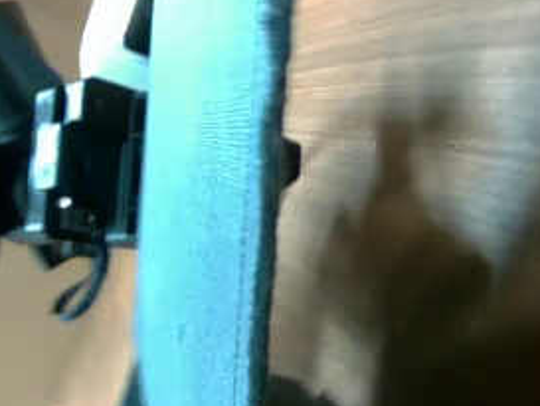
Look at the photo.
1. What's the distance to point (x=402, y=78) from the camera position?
It's roughly 32.6 centimetres from the lens.
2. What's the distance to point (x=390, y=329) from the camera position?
It's roughly 26.1 centimetres from the lens.
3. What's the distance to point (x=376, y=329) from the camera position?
It's roughly 27.0 centimetres from the lens.
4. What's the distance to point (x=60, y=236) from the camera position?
It's roughly 26.6 centimetres from the lens.
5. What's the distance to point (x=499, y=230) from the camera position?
It's roughly 22.1 centimetres from the lens.
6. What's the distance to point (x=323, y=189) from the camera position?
It's roughly 36.6 centimetres from the lens.
